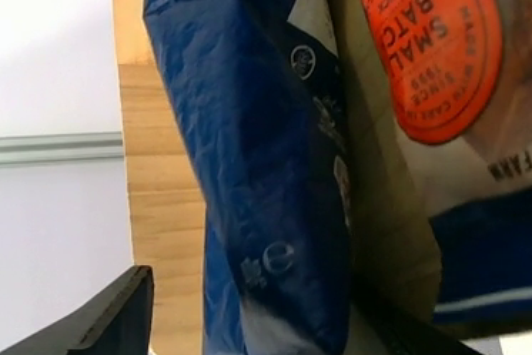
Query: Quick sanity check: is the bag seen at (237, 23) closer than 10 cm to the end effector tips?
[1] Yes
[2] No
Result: [1]
